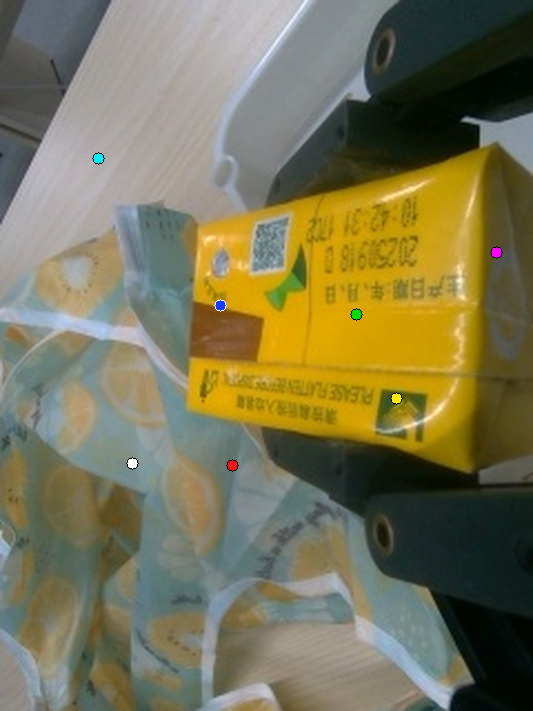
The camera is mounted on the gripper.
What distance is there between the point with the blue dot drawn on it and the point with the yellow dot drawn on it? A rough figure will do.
about 2 in
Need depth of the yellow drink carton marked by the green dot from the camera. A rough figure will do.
about 3 in
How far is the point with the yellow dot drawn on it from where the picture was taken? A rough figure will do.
about 3 in
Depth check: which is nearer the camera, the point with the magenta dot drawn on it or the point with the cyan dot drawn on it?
the point with the magenta dot drawn on it
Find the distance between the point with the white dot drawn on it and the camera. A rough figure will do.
about 7 in
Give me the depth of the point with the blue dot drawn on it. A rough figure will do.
about 4 in
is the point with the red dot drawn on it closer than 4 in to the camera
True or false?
false
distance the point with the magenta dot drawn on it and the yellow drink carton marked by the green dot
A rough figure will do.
about 1 in
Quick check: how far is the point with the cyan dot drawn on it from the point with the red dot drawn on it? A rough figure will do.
about 12 in
